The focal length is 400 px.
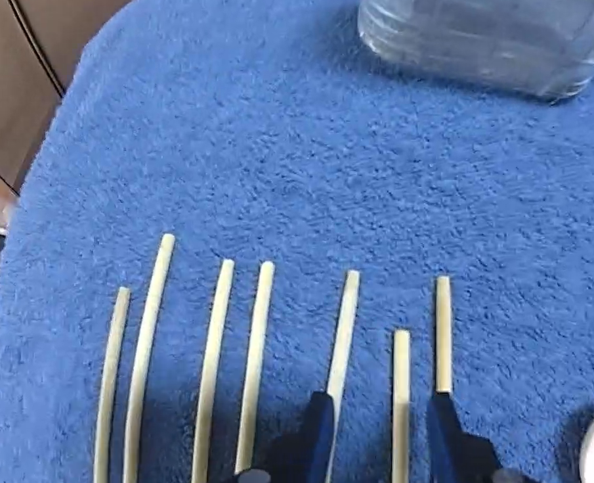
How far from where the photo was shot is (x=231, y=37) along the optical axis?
22.4 cm

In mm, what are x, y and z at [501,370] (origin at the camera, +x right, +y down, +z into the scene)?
(78, 49, 136)

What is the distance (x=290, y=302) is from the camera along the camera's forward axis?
0.504 feet

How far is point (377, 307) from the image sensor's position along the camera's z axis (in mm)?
150

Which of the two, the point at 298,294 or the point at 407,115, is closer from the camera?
the point at 298,294

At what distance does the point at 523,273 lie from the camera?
152 millimetres

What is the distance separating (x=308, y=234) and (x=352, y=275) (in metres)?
0.03

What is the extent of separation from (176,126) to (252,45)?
7.0 centimetres

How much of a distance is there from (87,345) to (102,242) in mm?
46

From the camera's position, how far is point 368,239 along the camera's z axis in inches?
6.39

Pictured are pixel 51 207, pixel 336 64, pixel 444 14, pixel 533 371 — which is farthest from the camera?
pixel 336 64

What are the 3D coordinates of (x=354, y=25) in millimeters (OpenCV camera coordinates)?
(29, -135, 223)

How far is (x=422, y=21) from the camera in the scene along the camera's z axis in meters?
0.17

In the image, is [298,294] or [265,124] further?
[265,124]

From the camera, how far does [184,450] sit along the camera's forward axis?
0.434ft

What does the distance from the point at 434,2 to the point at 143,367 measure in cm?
19.8

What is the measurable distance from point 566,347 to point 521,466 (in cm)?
5.4

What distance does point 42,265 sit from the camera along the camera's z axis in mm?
169

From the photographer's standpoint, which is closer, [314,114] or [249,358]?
[249,358]

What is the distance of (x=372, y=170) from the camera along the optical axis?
17.6 centimetres

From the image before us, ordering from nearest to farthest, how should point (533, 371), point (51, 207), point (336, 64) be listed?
1. point (533, 371)
2. point (51, 207)
3. point (336, 64)

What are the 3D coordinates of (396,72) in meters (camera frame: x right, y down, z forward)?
(0.050, -0.094, 0.204)

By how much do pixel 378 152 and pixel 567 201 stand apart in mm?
97
